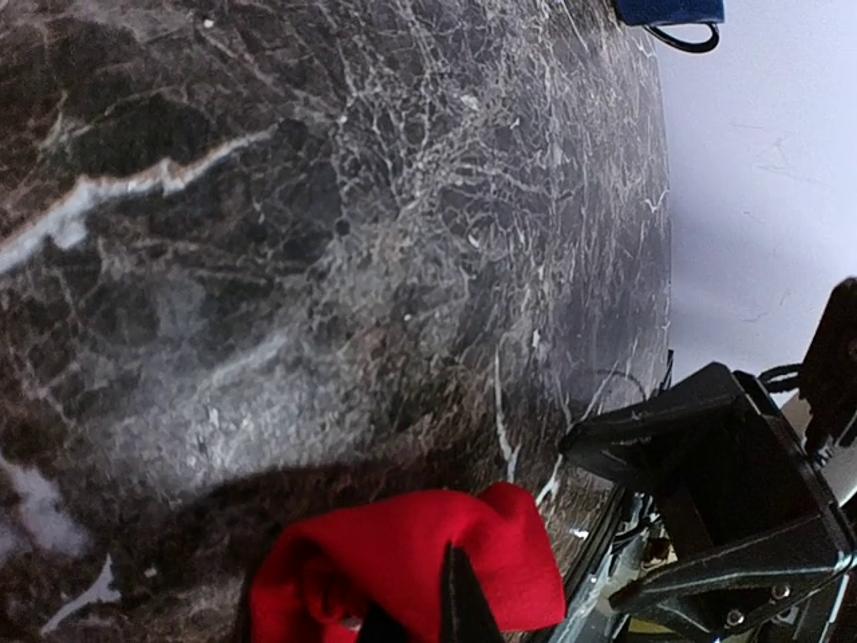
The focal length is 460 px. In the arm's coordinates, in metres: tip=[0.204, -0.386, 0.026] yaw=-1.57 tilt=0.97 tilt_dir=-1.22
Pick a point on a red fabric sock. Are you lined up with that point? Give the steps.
Red fabric sock: at (340, 561)
Where the gripper would land if lowered vertically: (369, 538)
Gap right in the image ~ -0.023 m
Gap up in the image ~ 0.012 m, after correcting for the viewing angle (in raw pixels, the point is below the landing spot)
Image right, in the arm's axes = (cos(yaw), sin(yaw)) = (cos(-1.57), sin(-1.57)) = (0.001, -1.000)
Image up, in the arm's axes = (-sin(yaw), cos(yaw)) = (1.000, 0.001)
Move = gap right * image right + gap up * image up = -0.023 * (0.001, -1.000) + 0.012 * (1.000, 0.001) = (0.012, 0.023) m
Goal = tip + move = (0.204, -0.386) + (0.012, 0.023) = (0.216, -0.363) m
Length of the move = sqrt(0.012**2 + 0.023**2) = 0.026 m
Lined up (within 0.02 m)? 0.026 >= 0.02, so no
